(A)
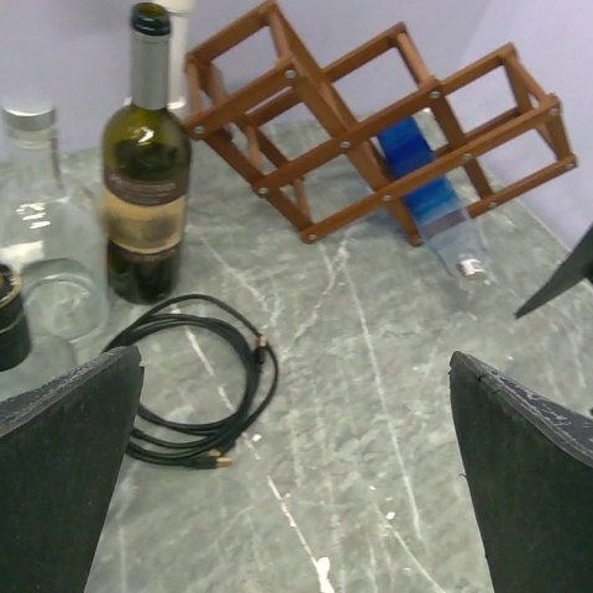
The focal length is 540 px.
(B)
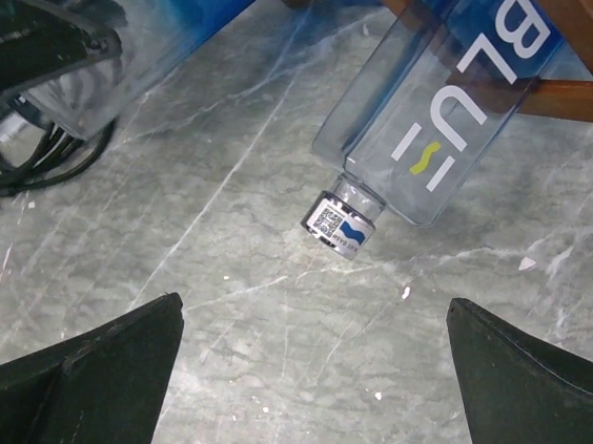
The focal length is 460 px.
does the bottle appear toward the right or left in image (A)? Left
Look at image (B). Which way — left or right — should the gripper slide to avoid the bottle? Left
